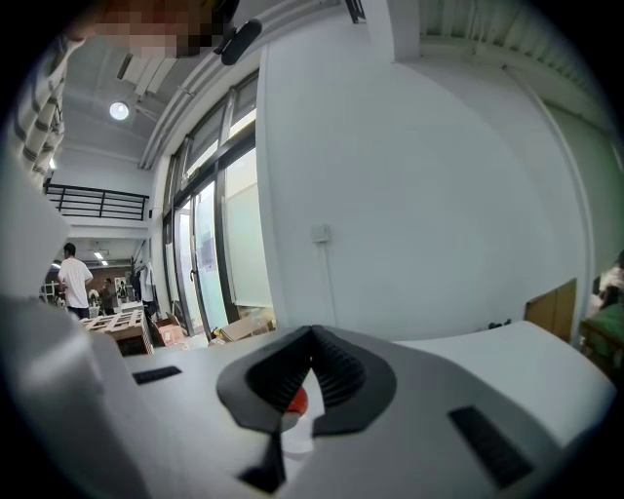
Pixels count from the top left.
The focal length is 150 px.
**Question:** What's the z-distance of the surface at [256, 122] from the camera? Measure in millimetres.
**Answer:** 921 mm

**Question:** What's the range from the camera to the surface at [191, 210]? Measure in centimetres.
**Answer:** 179 cm

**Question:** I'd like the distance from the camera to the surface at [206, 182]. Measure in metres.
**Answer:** 1.69 m

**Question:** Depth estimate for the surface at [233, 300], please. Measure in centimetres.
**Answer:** 149 cm

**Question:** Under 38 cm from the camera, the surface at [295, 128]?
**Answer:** no

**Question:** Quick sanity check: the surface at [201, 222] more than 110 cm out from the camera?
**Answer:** yes

